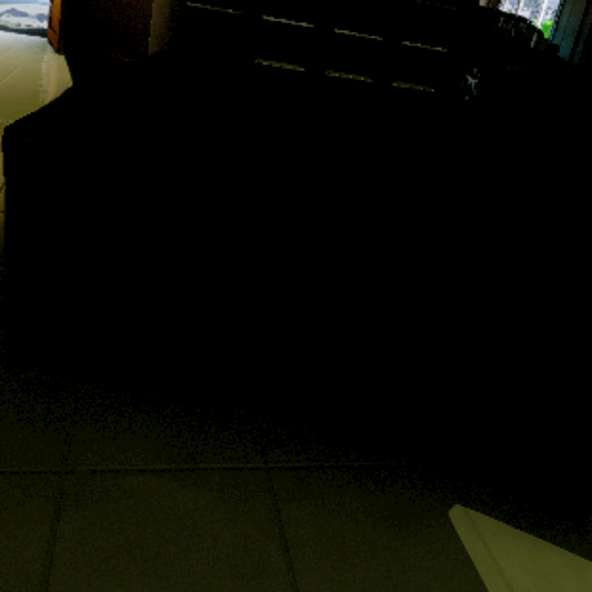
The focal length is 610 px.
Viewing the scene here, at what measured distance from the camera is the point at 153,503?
5.02 ft

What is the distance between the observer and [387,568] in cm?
151

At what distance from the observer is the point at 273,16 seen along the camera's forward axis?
5502 mm

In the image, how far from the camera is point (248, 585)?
1.40m

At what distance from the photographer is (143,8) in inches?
281

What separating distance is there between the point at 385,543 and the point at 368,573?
0.10 metres

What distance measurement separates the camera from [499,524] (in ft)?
5.55

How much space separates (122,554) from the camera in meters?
1.40

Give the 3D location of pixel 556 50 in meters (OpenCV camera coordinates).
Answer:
(4.15, -3.96, 9.17)

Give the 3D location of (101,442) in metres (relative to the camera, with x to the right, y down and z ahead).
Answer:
(-0.50, 0.35, 1.66)

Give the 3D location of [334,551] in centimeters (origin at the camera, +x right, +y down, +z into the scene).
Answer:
(8, 56, 152)

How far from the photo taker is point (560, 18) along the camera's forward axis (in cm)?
987

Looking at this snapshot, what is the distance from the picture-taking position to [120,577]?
136 cm
